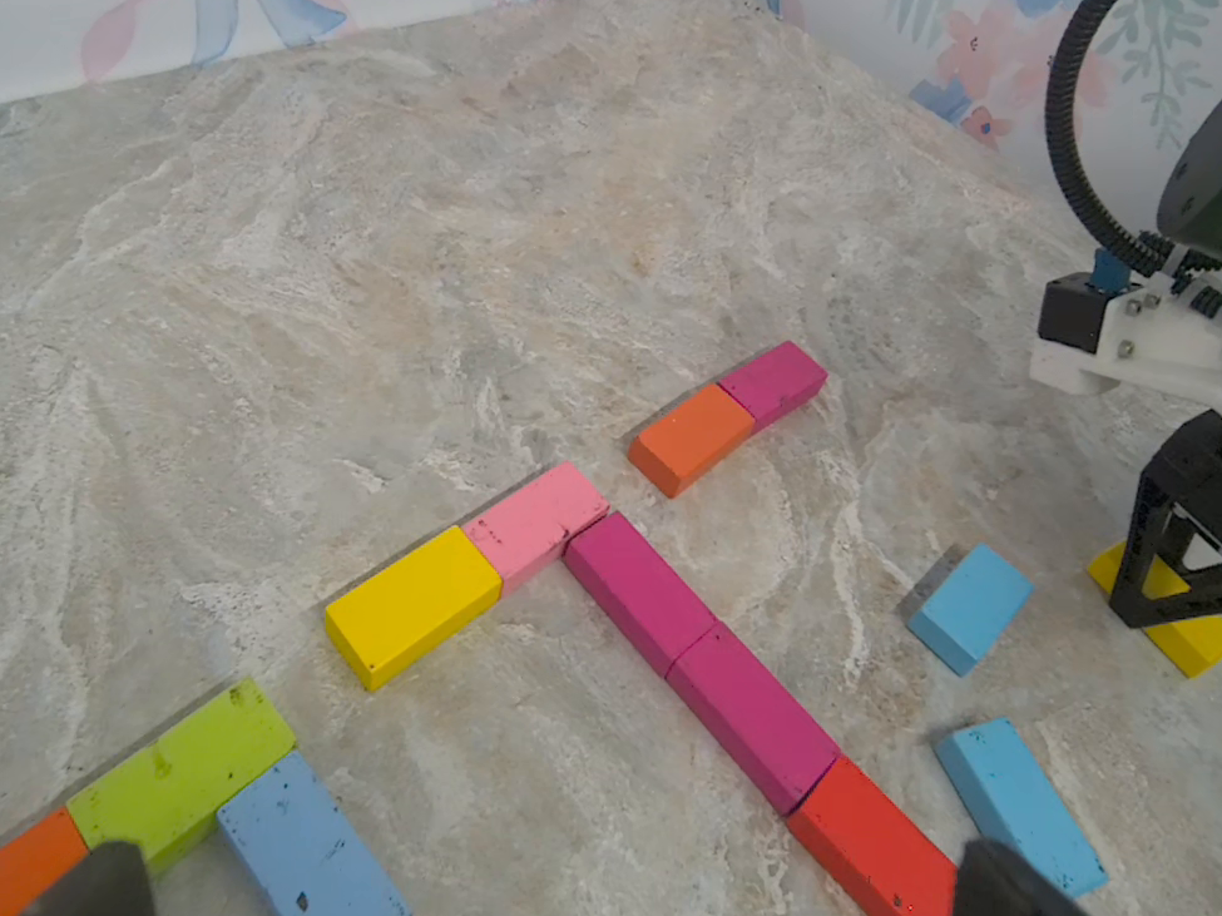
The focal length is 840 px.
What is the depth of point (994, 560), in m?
0.379
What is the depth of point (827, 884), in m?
0.287
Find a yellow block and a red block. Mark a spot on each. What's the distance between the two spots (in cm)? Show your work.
Yellow block: at (409, 609), depth ~ 30.9 cm
Red block: at (867, 843), depth ~ 28.4 cm
Offset across the image ~ 17.3 cm
Depth offset = 30.9 - 28.4 = 2.5 cm
Distance = sqrt(offset across the image**2 + depth offset**2) = sqrt(17.3**2 + 2.5**2) = 17.5 cm
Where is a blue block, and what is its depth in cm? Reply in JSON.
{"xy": [325, 886], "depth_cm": 24.7}
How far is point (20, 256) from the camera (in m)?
0.405
